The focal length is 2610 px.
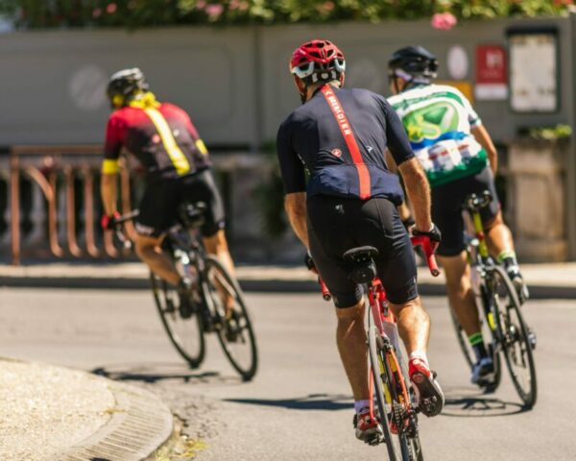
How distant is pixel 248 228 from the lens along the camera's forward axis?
27.3 m

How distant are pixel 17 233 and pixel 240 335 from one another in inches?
428

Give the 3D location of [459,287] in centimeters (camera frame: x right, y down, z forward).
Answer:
(97, 32, 1478)

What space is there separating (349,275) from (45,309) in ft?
38.6

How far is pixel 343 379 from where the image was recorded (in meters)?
15.7

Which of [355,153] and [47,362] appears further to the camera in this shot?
[47,362]

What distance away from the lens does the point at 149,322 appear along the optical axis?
2072cm

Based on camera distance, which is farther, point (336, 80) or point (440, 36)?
point (440, 36)

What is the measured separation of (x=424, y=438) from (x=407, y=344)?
200cm

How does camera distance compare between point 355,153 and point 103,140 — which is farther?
point 103,140

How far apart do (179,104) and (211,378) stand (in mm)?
12996

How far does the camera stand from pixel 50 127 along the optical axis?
98.4 feet

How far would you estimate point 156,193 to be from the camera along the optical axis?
16.7 m

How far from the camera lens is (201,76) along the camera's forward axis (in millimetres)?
28927

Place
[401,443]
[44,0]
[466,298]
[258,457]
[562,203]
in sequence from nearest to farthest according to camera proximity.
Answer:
[401,443]
[258,457]
[466,298]
[562,203]
[44,0]

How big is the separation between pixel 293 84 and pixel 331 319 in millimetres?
7664

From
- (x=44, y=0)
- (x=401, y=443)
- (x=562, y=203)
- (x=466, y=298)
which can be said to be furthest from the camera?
(x=44, y=0)

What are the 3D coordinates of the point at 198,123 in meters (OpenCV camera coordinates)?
(-1.00, -1.19, 28.95)

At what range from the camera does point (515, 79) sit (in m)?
26.9

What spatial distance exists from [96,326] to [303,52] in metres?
9.56

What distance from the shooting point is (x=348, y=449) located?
40.5ft

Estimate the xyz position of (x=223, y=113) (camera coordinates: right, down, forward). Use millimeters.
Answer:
(-718, -1293, 28927)

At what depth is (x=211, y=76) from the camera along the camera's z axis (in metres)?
28.9
